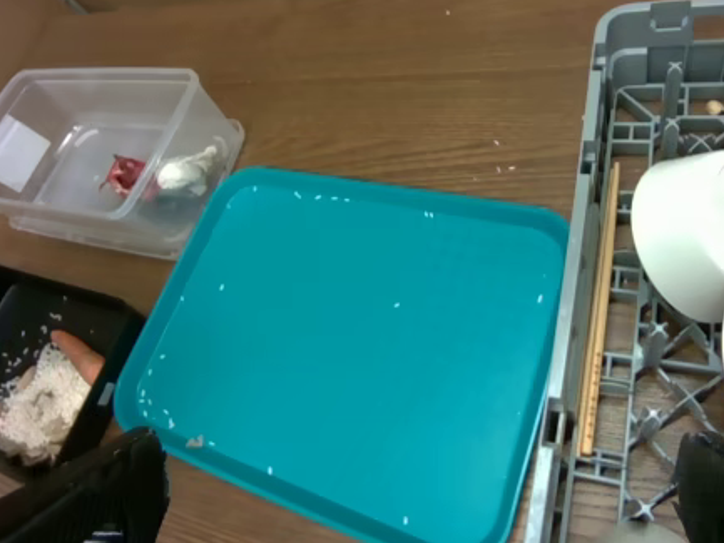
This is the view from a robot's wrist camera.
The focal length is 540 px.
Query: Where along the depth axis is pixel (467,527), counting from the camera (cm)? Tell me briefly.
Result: Pixel (467,527) lies at roughly 40.1 centimeters from the camera.
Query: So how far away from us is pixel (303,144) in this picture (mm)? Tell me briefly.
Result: Seen from the camera, pixel (303,144) lies at a depth of 637 millimeters.
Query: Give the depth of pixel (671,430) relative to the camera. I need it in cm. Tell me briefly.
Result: Pixel (671,430) sits 36.7 centimeters from the camera.
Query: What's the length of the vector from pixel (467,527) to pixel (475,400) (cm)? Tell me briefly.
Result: The distance of pixel (467,527) from pixel (475,400) is about 9.4 centimeters.
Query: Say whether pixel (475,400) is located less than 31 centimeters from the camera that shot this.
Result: no
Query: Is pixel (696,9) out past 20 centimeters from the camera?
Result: yes
